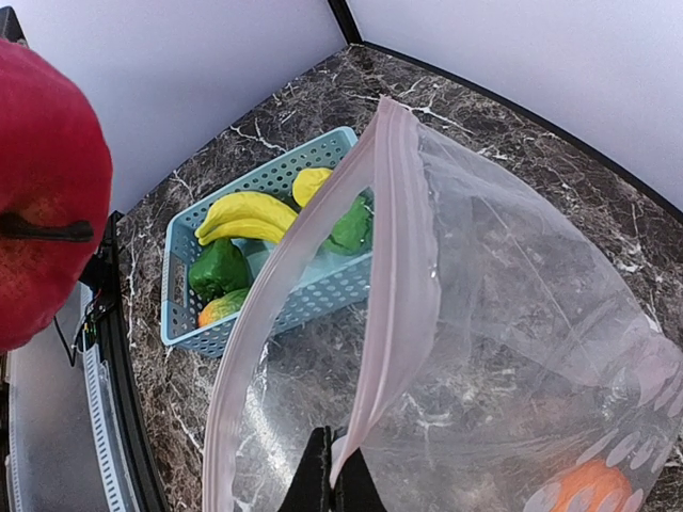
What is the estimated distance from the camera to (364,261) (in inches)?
13.59

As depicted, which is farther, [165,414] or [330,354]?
[165,414]

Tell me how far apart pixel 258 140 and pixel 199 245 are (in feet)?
0.87

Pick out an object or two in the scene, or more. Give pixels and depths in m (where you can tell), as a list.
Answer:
- bag (512, 353): 0.317 m
- orange (585, 486): 0.213 m
- pinkish zipper (392, 289)

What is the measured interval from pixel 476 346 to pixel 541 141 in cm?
29.5

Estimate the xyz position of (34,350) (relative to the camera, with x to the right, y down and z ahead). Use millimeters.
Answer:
(-713, 225, 657)

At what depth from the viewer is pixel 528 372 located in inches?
11.85

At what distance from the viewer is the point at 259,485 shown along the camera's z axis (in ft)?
1.13

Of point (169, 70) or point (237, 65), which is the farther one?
point (237, 65)

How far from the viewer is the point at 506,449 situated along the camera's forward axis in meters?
0.28

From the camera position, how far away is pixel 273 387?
40.2cm

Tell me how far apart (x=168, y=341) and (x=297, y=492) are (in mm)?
368

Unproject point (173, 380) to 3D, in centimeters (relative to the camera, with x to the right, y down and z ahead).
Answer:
(-21.9, 17.1, 45.5)

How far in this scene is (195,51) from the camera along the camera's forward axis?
0.66 metres

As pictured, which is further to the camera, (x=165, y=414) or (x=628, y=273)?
(x=165, y=414)

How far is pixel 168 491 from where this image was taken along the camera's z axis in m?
0.37

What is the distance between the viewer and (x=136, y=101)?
2.164 feet

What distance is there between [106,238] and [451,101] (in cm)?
76.5
